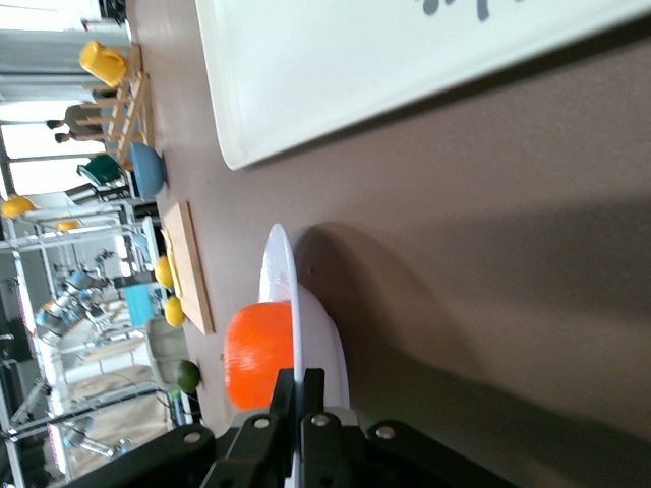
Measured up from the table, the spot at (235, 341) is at 6.5 centimetres.
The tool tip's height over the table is 5.4 centimetres.
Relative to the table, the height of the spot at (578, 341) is 0.0 centimetres.
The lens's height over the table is 10.8 centimetres.
